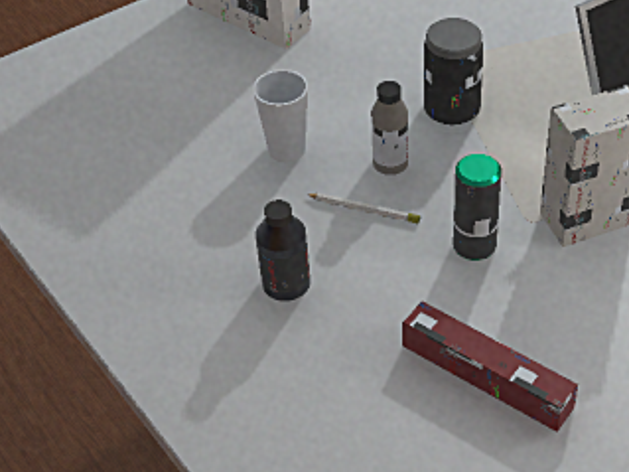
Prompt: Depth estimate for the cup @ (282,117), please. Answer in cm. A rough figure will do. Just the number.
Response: 150

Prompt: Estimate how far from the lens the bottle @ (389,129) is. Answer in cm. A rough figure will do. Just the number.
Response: 148

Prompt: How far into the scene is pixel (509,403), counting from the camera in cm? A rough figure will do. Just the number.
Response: 129

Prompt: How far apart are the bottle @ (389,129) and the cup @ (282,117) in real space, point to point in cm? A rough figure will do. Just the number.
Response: 13

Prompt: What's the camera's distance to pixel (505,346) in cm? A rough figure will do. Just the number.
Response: 129

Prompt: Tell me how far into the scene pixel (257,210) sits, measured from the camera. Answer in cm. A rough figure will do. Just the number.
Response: 151

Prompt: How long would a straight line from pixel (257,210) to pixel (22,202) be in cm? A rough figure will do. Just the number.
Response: 29

